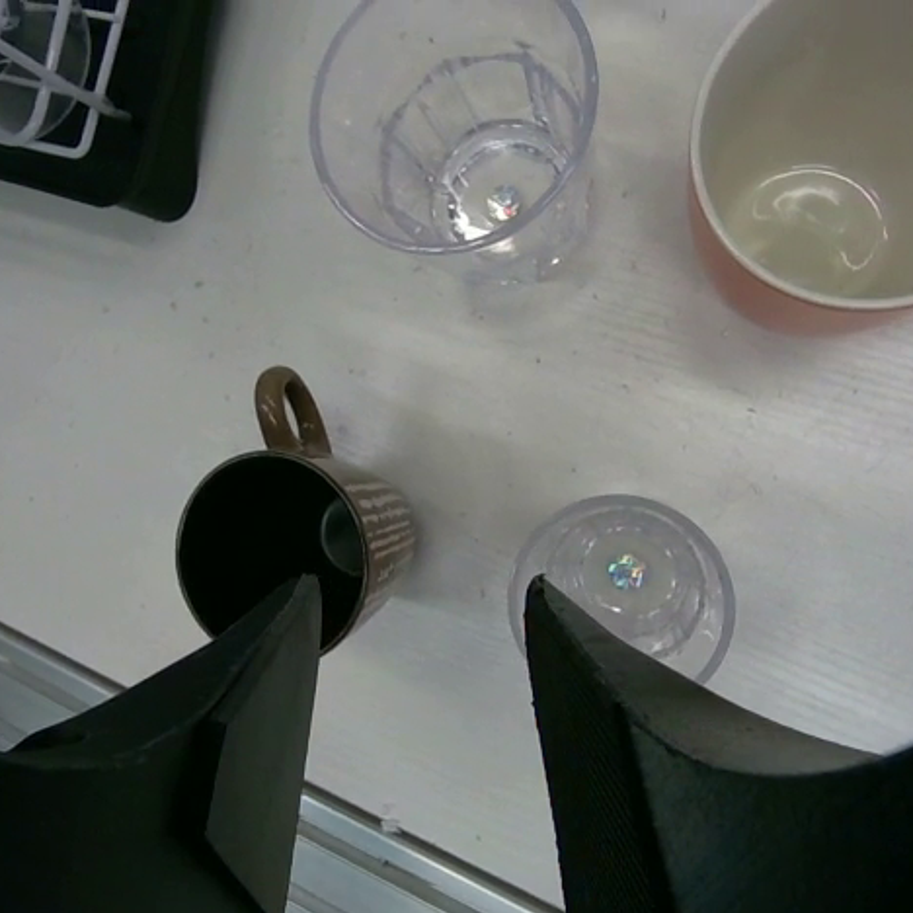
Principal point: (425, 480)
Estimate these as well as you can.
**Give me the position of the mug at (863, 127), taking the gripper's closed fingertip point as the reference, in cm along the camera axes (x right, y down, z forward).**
(12.9, -12.1, 7.2)

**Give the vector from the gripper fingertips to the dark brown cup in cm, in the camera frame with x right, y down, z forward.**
(-4.9, -0.6, 13.1)

